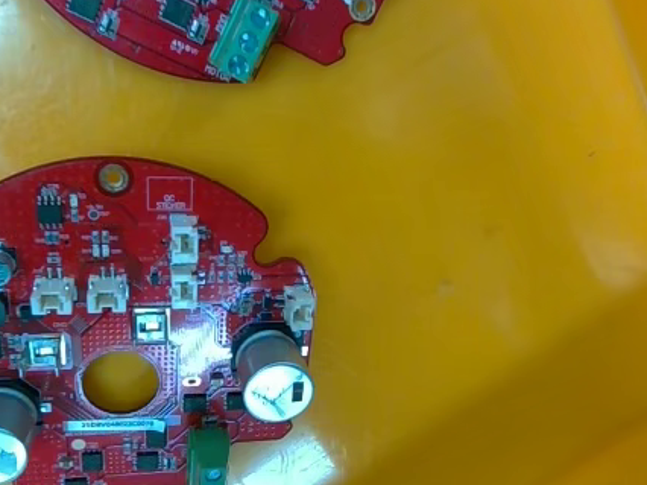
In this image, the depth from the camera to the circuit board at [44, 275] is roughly 5.0 inches.
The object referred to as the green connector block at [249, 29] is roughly 0.6 inches long.
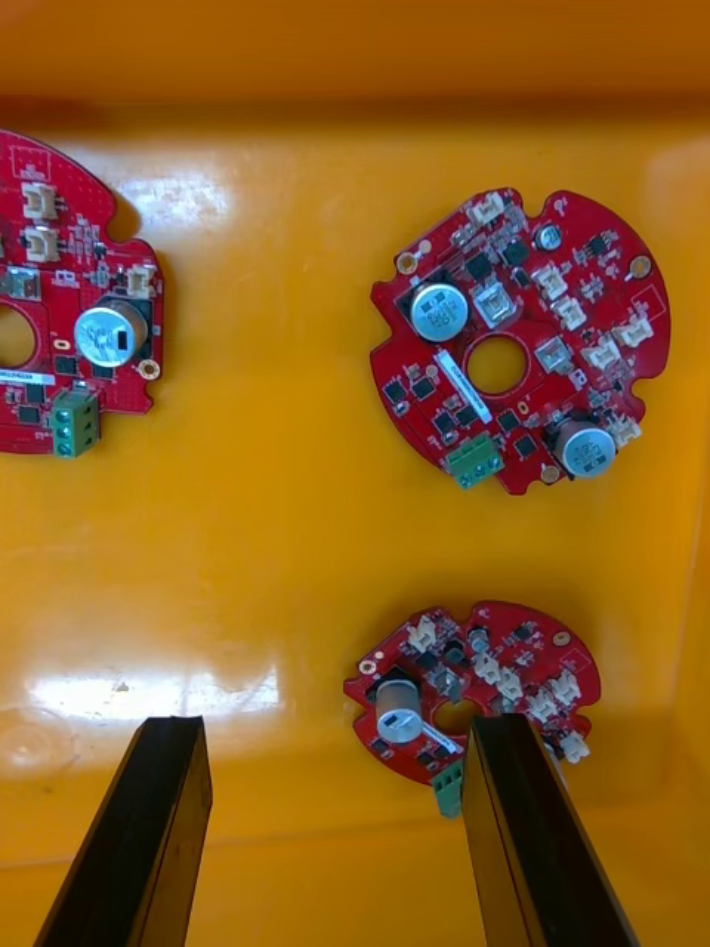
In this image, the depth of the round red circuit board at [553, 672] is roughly 8.3 inches.
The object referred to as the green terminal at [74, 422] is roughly 0.8 inches long.
